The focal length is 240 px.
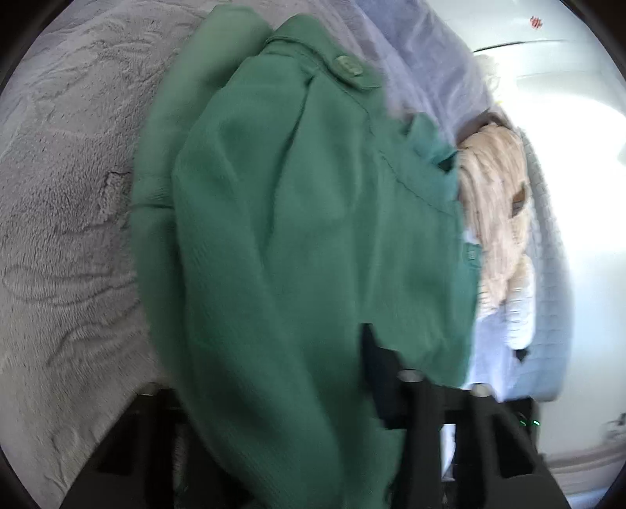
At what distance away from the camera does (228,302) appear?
0.071m

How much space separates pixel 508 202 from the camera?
445 millimetres

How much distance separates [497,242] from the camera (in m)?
0.482

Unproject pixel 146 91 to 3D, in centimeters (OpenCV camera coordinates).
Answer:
(-7.4, -7.8, 6.7)

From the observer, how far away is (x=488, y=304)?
1.843 feet

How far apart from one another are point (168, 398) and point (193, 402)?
0.037 ft

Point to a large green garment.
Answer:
[297,243]

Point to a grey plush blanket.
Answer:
(67, 219)

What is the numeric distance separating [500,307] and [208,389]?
928 mm

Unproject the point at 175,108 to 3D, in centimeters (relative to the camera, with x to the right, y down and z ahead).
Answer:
(-5.9, -6.8, 7.5)

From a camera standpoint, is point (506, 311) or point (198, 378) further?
point (506, 311)

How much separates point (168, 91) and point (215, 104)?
0.030 m

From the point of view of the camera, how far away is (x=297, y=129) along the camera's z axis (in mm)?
110

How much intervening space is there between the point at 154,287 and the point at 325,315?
2.74 inches

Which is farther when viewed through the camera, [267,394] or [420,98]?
[420,98]

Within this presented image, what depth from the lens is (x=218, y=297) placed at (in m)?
0.070

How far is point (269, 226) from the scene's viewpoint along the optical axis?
9.4 cm

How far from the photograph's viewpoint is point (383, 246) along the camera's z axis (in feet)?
0.491

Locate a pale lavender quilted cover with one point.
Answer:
[423, 71]
